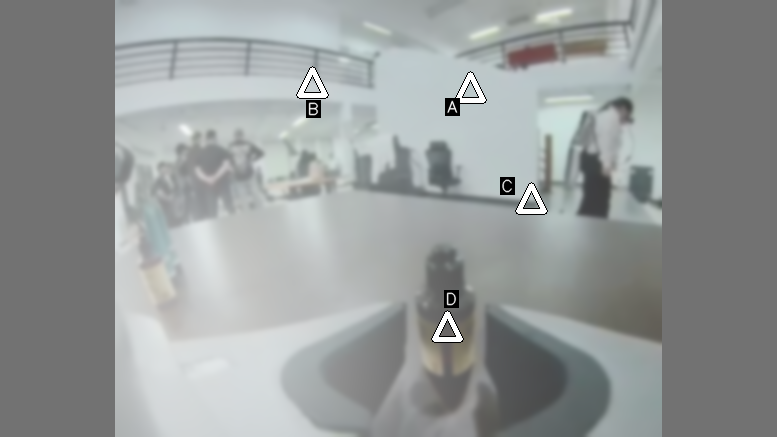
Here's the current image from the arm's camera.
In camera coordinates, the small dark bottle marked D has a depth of nine centimetres.
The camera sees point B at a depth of four hundred seven centimetres.
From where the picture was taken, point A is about three hundred centimetres away.
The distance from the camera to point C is two hundred seventy-six centimetres.
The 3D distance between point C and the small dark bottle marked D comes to three hundred forty-eight centimetres.
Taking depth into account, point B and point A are three hundred thirty-four centimetres apart.
